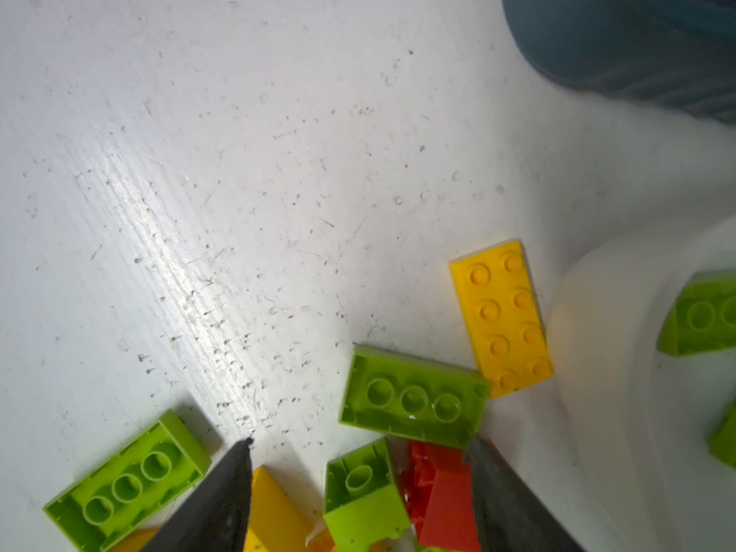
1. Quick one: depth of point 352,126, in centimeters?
14.7 centimeters.
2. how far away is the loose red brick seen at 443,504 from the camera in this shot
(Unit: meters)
0.139 meters.
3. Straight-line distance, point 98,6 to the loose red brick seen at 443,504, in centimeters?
24.4 centimeters.
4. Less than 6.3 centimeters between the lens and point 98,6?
No.
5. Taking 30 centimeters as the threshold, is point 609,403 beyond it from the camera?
No.
